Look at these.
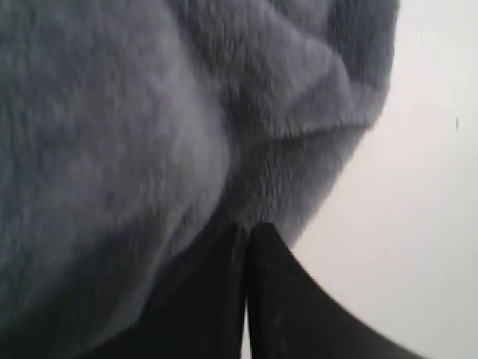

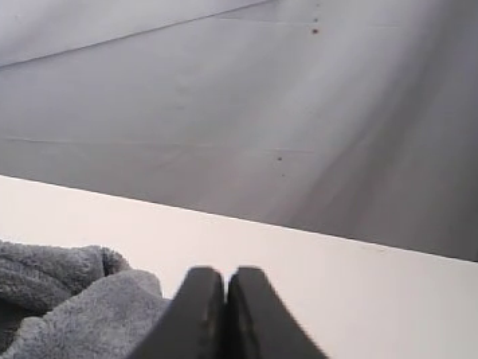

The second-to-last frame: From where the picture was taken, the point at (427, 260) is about 25.4 cm away.
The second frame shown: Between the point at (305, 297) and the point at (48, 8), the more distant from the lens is the point at (48, 8).
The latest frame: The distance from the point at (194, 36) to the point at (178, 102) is 12.3 cm.
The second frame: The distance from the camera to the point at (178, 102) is 120.9 cm.
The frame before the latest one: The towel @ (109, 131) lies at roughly 13.4 cm from the camera.
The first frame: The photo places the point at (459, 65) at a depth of 24.1 cm.
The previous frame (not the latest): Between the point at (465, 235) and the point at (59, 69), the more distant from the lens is the point at (465, 235).
